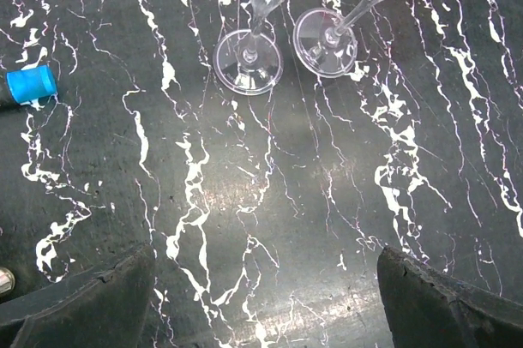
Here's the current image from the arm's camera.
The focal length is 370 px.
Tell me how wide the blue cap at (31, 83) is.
Approximately 1.0 inches.
